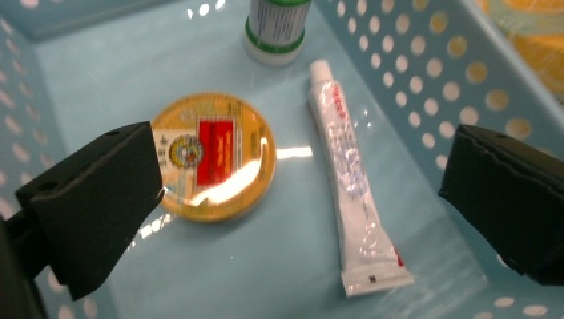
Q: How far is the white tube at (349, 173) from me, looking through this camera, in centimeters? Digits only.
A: 16
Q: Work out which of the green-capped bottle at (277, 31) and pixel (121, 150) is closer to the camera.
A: pixel (121, 150)
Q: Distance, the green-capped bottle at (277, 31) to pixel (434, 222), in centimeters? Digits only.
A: 15
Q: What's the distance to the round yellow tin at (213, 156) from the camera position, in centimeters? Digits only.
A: 15
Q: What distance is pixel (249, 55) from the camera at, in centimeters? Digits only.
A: 20
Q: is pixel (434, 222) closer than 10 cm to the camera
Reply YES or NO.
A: NO
